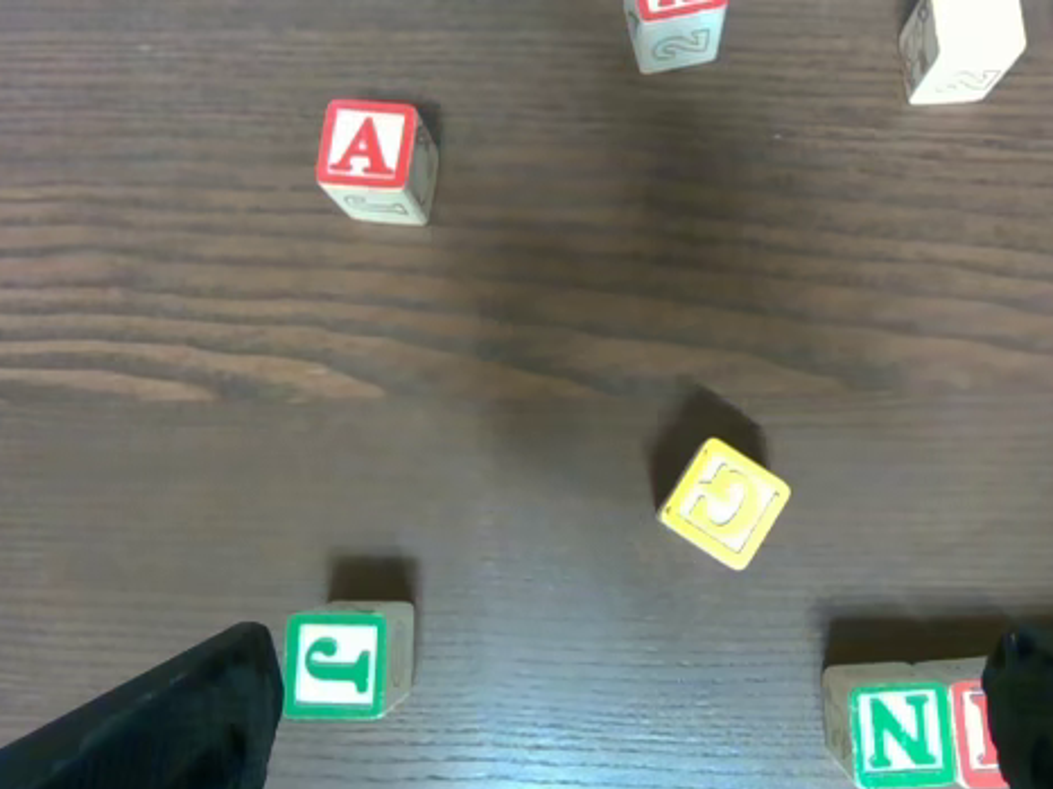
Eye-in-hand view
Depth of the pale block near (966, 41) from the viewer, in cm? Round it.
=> 24 centimetres
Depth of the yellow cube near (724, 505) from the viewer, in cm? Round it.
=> 22 centimetres
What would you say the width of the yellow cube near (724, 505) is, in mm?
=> 30 millimetres
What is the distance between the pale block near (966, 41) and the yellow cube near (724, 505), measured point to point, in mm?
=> 176 millimetres
